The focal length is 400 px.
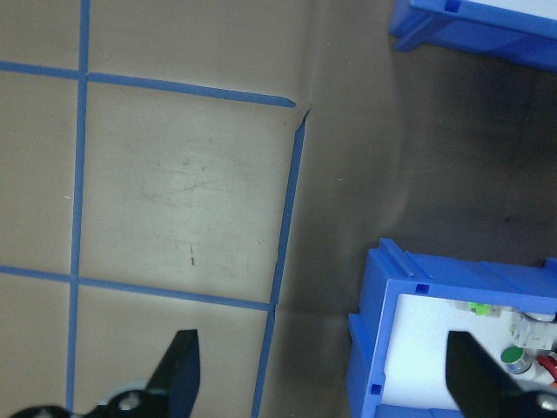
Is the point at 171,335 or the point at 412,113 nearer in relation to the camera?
the point at 412,113

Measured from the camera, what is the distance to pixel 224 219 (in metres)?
0.46

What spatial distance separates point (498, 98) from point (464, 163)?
7.4cm

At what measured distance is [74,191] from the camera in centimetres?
46.0

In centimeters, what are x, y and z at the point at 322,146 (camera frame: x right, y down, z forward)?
(4.4, -6.9, 44.0)

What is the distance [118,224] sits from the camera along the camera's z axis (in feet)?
1.53

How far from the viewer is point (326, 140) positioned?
1.440 feet

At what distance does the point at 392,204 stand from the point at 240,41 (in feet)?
0.79

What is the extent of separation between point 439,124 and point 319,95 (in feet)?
0.43

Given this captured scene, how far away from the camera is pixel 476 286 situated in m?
0.34

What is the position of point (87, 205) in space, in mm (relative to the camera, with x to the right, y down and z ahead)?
(-224, -4, 464)

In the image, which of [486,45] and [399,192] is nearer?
[486,45]

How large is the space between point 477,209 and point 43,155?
0.49 m

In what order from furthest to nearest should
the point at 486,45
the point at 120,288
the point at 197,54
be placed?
1. the point at 120,288
2. the point at 197,54
3. the point at 486,45

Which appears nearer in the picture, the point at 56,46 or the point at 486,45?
the point at 486,45

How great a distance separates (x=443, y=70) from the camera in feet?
1.38

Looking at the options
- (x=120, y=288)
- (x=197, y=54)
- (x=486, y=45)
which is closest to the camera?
(x=486, y=45)

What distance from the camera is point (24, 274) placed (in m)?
0.48

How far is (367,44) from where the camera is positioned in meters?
0.42

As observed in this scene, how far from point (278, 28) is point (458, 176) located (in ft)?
0.82

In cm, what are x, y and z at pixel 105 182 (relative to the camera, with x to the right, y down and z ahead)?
(-20.0, -3.1, 45.7)

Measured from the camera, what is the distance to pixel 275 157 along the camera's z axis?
0.45 metres

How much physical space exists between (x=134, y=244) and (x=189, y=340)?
1.208 feet
